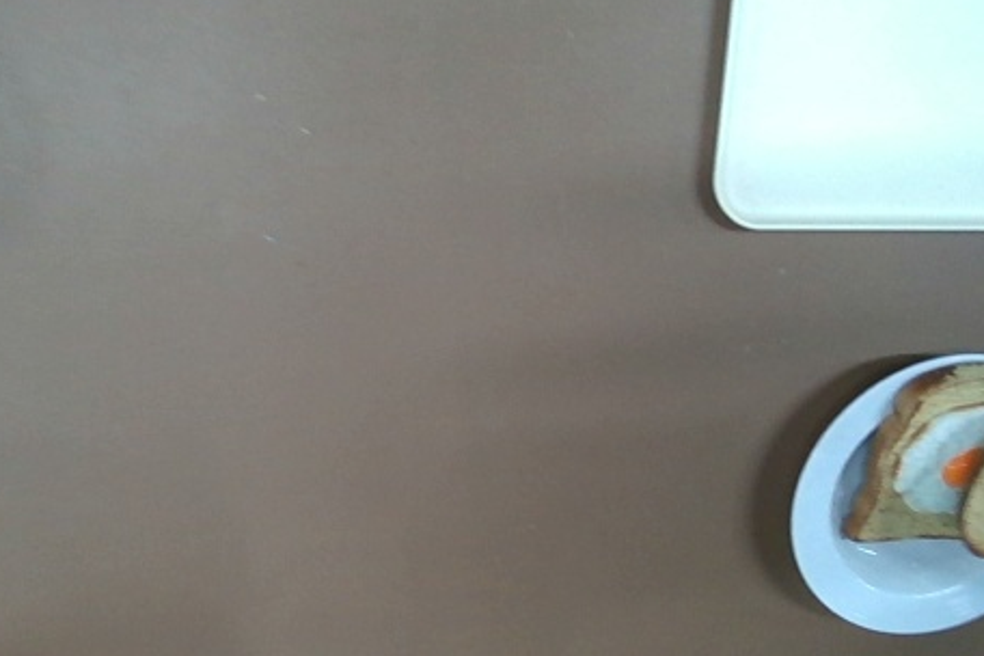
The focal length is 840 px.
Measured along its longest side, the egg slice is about 9 cm.
